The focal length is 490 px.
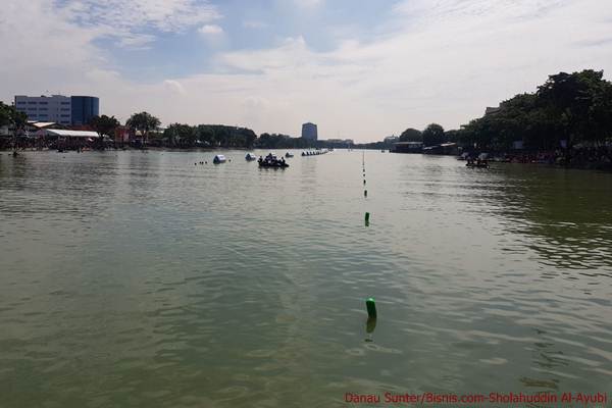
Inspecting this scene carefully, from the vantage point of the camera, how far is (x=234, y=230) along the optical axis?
26.0 meters

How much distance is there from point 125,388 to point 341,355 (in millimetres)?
4566

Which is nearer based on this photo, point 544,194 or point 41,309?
point 41,309

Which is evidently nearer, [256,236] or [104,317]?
[104,317]

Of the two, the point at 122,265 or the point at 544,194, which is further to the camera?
the point at 544,194

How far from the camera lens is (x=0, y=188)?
43.6 metres

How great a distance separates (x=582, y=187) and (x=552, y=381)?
56.1 meters

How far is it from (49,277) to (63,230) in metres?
9.30

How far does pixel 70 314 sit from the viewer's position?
12.9m

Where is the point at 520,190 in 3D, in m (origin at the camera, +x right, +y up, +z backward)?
(24.46, 1.57, -55.38)

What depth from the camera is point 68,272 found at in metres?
16.9

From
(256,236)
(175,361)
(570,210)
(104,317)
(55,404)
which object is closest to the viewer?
(55,404)

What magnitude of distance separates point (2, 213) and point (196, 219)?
11.8m

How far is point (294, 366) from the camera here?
10414mm

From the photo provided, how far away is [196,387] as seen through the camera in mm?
9461

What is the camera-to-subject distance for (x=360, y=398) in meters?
9.26

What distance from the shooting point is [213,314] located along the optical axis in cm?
1325

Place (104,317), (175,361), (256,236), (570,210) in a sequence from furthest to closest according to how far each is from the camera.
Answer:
1. (570,210)
2. (256,236)
3. (104,317)
4. (175,361)

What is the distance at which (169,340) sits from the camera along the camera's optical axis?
11531 millimetres

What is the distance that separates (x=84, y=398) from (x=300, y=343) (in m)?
4.77

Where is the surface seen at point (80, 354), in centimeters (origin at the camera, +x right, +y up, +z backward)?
(-494, -329, -1063)

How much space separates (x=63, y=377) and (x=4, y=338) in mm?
2880

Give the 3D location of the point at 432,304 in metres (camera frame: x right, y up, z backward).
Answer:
(3.81, -3.01, -14.58)
